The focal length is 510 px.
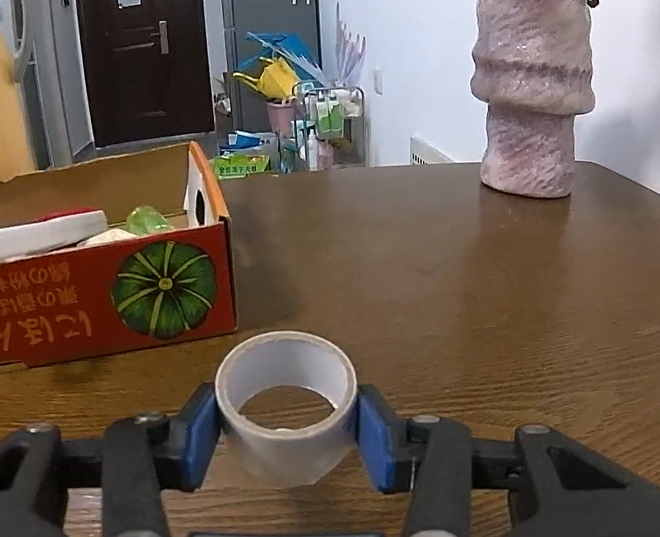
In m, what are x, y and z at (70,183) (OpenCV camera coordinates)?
(-0.244, -0.082, 0.429)

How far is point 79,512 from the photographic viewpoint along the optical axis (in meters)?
0.172

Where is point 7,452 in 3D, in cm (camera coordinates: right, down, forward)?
(-5.7, 3.3, 7.2)

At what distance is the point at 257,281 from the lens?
35.4 centimetres

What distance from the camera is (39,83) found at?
11.057 feet

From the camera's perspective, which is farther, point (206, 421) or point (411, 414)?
point (411, 414)

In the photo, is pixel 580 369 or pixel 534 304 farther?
pixel 534 304

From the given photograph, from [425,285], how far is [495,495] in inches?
7.41

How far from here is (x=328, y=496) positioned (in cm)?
18.9

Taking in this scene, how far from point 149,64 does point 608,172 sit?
4.365 metres

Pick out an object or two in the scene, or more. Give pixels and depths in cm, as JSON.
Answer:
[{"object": "grey tape roll", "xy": [286, 414], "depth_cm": 23.2}]

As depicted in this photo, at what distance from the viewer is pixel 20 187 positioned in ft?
1.352

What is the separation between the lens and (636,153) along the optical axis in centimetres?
58.5

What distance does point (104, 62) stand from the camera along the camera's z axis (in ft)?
13.188

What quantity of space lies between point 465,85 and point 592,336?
0.978 meters

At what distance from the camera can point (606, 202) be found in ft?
1.654

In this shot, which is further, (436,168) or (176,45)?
(176,45)

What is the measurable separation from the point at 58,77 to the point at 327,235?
4127mm
